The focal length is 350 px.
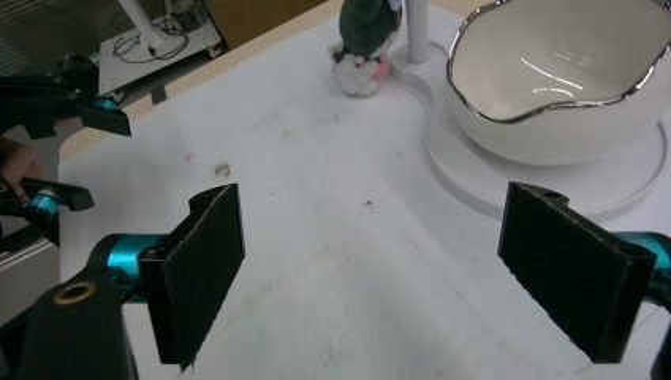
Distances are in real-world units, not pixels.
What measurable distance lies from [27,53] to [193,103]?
96.19 inches

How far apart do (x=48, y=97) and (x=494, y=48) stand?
37.3 cm

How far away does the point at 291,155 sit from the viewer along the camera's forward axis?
1.086 feet

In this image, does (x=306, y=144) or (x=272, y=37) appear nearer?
(x=306, y=144)

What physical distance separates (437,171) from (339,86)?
150mm

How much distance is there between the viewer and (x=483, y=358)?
19.5 cm

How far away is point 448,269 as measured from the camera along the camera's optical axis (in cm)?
23.1

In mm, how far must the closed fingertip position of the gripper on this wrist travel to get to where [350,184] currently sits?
181

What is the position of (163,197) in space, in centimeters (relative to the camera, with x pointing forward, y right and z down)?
(33.8, -16.9, 0.8)

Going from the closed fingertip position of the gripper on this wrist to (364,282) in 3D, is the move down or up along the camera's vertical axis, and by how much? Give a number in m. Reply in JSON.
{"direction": "down", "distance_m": 0.058}

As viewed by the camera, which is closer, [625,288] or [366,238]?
[625,288]

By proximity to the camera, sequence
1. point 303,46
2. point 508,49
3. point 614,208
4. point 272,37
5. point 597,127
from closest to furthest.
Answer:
point 597,127 → point 614,208 → point 508,49 → point 303,46 → point 272,37

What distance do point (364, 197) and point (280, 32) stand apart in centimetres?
36.9

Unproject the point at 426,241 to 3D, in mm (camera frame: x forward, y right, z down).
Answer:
(246, 65, 37)

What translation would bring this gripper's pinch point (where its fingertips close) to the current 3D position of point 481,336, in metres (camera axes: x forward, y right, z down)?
(0.090, 0.078, 0.080)

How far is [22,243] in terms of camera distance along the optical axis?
1.23 metres

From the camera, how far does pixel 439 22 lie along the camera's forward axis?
412 millimetres

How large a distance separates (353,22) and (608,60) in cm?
19.0

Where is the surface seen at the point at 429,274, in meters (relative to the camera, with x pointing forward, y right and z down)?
(0.231, 0.064, 0.057)

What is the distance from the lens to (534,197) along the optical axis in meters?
0.09

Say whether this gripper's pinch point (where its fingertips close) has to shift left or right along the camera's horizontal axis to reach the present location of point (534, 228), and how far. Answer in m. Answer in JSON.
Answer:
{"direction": "right", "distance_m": 0.042}

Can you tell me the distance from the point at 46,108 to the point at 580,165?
0.43m

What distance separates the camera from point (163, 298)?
6.5 centimetres

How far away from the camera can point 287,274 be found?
254 mm

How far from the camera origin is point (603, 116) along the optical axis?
0.596 feet

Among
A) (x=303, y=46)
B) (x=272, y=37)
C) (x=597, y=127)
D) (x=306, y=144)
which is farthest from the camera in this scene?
(x=272, y=37)

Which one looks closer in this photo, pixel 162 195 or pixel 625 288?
pixel 625 288
